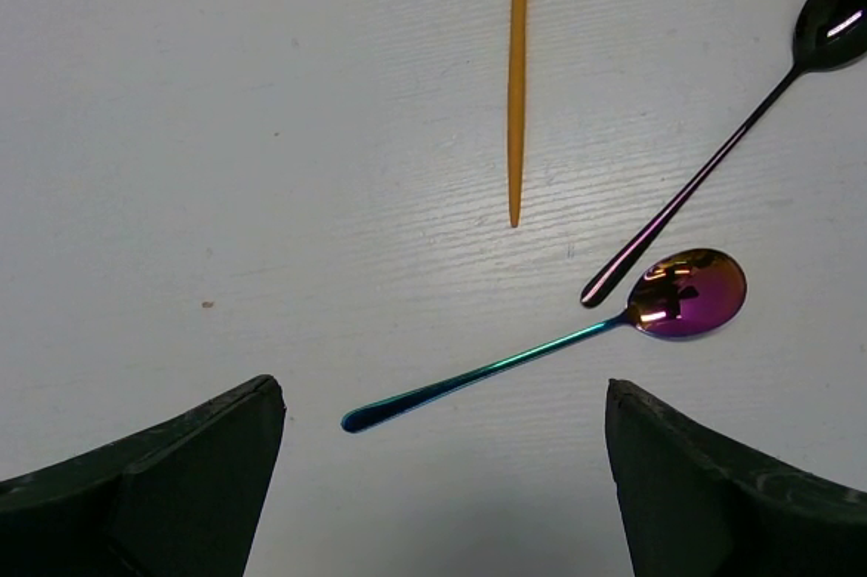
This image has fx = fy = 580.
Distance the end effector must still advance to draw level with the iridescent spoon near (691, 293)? 99 millimeters.
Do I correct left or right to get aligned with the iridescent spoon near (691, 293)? right
